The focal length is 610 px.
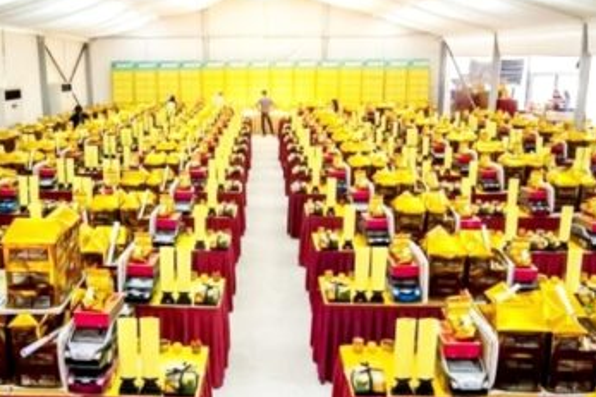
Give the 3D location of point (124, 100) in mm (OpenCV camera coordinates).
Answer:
(-7502, -4238, 25797)

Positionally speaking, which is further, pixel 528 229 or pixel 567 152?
pixel 567 152

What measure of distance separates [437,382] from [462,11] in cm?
1693

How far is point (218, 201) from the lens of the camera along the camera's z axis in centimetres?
982

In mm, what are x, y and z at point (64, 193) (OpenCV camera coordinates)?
(-3874, -96, 9930)

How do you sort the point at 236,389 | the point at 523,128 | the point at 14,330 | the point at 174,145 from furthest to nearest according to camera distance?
the point at 523,128, the point at 174,145, the point at 236,389, the point at 14,330

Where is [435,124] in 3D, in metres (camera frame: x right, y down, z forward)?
(3.58, -1.98, 16.33)

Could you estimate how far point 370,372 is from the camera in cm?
448

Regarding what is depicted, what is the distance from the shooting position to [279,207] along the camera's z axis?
1301 cm

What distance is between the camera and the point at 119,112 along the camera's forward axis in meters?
21.0

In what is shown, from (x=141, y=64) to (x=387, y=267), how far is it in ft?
72.0

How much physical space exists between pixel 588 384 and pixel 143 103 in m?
22.4

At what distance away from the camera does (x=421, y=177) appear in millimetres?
9792

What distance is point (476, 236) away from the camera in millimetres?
5962

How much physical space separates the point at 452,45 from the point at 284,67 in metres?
7.35

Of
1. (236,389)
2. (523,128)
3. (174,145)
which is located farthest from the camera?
(523,128)

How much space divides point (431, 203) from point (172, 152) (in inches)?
214

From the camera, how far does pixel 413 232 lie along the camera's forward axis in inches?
290

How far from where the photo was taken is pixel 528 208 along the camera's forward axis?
935 cm

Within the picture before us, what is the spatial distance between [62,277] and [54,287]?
8.1 inches

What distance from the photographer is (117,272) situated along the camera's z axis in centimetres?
555

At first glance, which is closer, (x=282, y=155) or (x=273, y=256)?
(x=273, y=256)

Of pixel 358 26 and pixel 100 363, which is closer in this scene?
pixel 100 363
